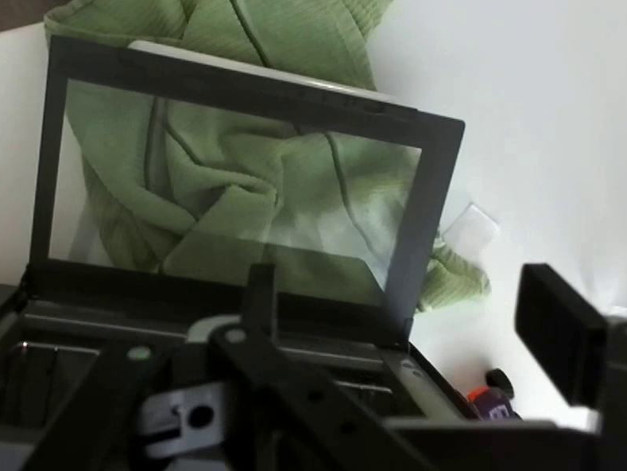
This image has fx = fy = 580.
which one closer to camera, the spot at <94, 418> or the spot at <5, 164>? Pretty sure it's the spot at <94, 418>.
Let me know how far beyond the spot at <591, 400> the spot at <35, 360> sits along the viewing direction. Roughly 0.230 m farther from the camera.
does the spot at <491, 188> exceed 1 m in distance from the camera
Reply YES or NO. NO.
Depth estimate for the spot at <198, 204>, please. The depth is 0.405 m.
